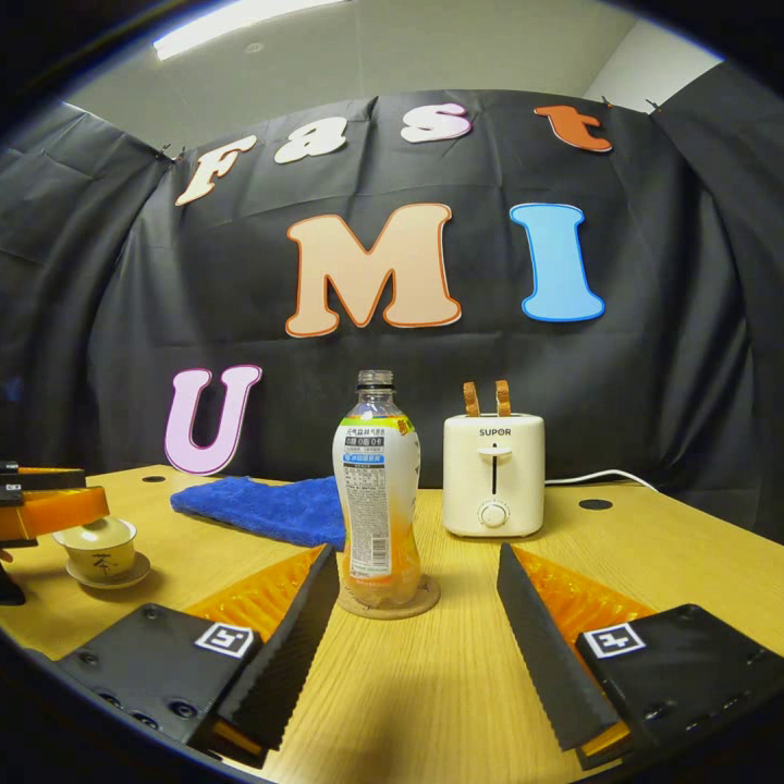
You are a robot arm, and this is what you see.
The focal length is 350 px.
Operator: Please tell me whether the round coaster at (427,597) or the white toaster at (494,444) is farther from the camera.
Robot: the white toaster
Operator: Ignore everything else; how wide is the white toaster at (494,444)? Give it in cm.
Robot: 12 centimetres
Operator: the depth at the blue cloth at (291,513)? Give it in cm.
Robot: 44 centimetres
